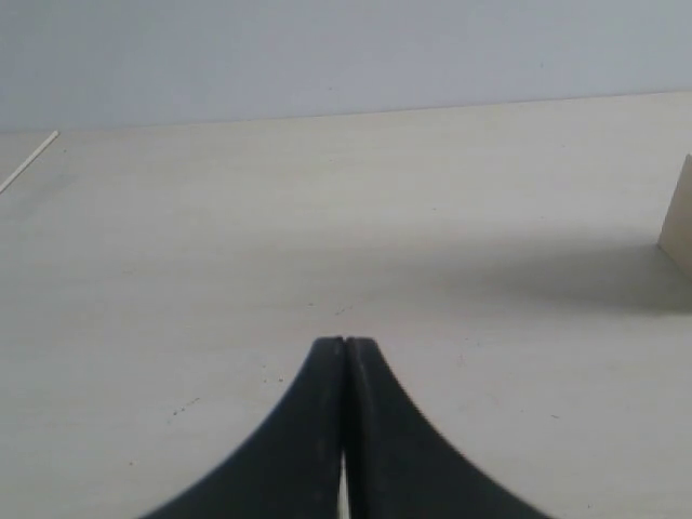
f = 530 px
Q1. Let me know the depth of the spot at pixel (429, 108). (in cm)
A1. About 66.1 cm.

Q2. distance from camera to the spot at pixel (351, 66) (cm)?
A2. About 62.7 cm.

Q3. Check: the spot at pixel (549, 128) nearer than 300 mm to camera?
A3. No.

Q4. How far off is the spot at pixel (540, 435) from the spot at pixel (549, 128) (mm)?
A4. About 396 mm.

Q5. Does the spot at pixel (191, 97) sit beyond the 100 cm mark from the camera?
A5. No.

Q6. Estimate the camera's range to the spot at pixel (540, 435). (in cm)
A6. About 29.2 cm.

